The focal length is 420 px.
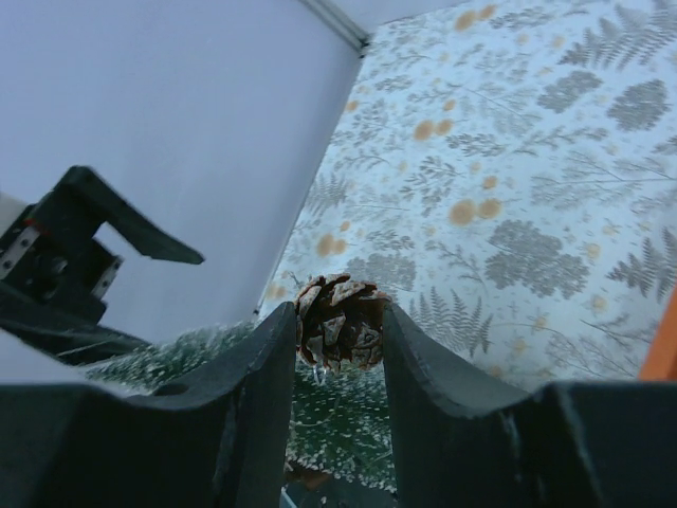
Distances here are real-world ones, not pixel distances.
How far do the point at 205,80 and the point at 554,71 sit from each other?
587mm

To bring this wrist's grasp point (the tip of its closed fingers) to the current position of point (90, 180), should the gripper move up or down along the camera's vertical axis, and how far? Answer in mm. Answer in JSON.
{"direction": "up", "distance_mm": 83}

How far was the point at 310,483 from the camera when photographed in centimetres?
62.0

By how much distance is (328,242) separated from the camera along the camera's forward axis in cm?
77.0

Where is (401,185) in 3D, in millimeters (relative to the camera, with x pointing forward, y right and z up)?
(680, 96, 119)

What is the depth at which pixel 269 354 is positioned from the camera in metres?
0.095

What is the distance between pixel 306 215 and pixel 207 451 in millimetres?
806

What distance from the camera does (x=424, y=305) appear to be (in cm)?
57.7

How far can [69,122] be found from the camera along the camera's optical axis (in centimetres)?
65.8

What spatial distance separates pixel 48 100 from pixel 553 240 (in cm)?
75.4

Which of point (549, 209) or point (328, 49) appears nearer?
point (549, 209)

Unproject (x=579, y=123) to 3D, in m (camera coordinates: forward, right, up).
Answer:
(0.498, 0.287, 0.164)

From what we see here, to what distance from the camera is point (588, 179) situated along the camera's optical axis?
47.1 cm

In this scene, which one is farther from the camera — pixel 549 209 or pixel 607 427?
pixel 549 209

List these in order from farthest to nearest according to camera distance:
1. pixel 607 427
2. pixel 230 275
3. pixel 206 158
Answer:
1. pixel 230 275
2. pixel 206 158
3. pixel 607 427

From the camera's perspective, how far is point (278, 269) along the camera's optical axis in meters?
0.860

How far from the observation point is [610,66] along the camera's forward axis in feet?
1.613

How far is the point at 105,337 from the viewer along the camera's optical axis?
311mm

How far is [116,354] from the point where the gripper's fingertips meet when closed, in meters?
0.252

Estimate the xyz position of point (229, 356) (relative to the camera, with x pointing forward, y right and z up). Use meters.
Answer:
(0.094, -0.026, -0.022)

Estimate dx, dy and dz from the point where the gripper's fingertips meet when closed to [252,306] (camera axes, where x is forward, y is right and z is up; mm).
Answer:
(801, -205, -90)

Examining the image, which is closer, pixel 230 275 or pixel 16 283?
pixel 16 283

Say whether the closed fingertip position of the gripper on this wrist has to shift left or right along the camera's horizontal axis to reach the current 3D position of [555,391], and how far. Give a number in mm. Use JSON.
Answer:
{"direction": "right", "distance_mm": 19}

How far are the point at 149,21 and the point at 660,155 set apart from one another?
2.508 feet

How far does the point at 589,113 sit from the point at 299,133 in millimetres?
584

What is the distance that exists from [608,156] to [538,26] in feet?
0.805

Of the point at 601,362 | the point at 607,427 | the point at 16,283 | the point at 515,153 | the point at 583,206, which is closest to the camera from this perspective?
the point at 607,427
